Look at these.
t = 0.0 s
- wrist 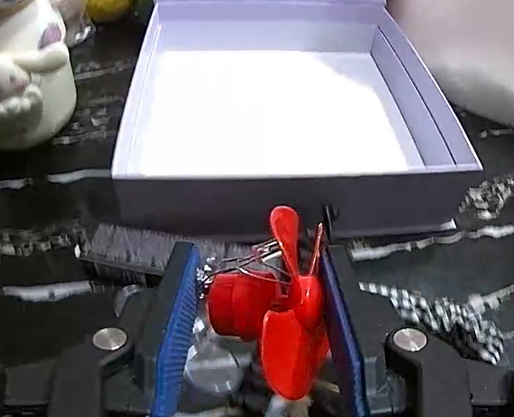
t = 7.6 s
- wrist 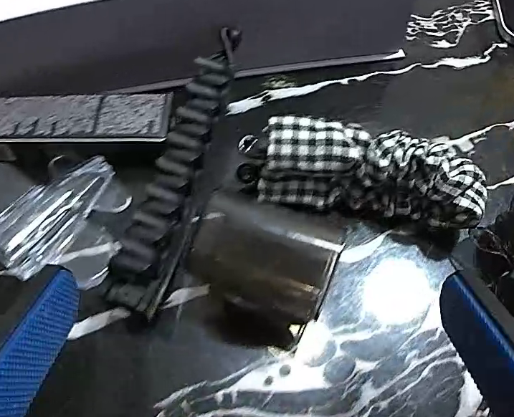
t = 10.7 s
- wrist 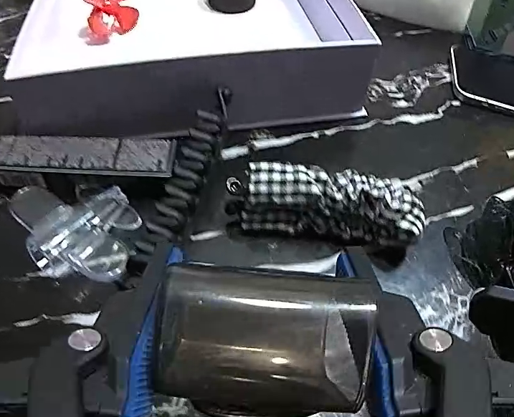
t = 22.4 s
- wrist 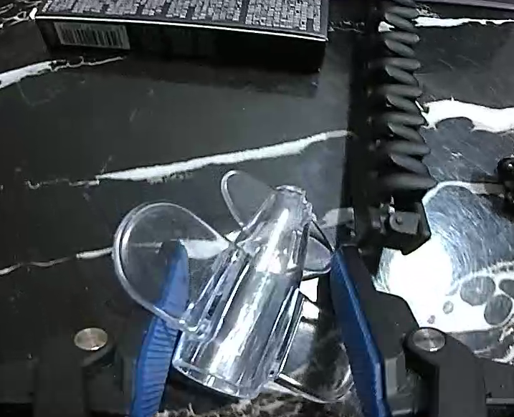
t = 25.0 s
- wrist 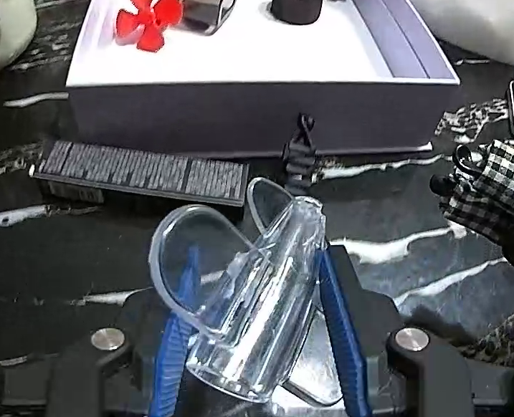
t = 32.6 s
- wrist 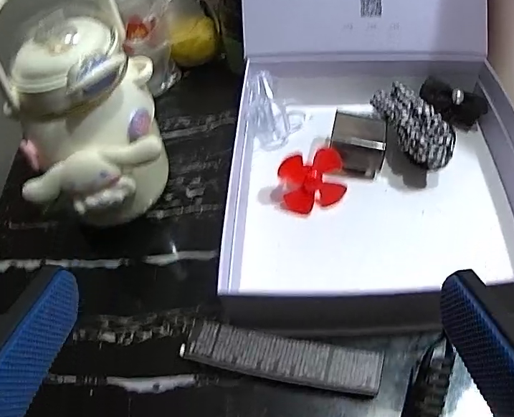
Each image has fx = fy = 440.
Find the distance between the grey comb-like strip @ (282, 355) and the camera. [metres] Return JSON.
{"result_m": 0.252}

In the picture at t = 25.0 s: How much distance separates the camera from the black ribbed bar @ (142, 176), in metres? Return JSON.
{"result_m": 0.225}

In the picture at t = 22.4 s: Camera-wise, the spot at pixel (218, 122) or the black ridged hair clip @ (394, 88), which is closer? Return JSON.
{"result": "black ridged hair clip @ (394, 88)"}

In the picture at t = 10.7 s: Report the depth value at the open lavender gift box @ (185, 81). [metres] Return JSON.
{"result_m": 0.236}

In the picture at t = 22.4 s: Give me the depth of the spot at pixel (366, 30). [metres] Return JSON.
{"result_m": 0.152}

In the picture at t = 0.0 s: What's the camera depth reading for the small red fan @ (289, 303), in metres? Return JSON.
{"result_m": 0.107}

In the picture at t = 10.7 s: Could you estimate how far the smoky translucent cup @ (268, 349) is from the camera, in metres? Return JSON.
{"result_m": 0.084}

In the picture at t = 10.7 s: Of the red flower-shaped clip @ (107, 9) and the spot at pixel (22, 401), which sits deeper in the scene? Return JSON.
{"result": "red flower-shaped clip @ (107, 9)"}

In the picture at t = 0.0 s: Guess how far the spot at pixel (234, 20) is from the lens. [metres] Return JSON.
{"result_m": 0.388}

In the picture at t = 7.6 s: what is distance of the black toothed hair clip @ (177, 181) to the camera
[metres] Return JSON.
{"result_m": 0.155}

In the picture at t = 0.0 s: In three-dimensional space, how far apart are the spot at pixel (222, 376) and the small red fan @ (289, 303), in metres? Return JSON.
{"result_m": 0.137}

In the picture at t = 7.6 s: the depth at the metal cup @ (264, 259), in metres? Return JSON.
{"result_m": 0.127}

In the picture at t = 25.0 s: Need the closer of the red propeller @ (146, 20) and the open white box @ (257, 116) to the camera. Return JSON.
{"result": "open white box"}

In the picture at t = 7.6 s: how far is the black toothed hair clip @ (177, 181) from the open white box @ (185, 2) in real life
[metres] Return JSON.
{"result_m": 0.078}

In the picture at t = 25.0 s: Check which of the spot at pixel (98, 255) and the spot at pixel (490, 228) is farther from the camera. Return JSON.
{"result": "spot at pixel (98, 255)"}

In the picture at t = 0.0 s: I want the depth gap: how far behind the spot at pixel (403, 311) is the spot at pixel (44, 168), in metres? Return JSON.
{"result_m": 0.095}

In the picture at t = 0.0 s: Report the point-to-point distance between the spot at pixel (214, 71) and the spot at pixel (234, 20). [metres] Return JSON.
{"result_m": 0.054}

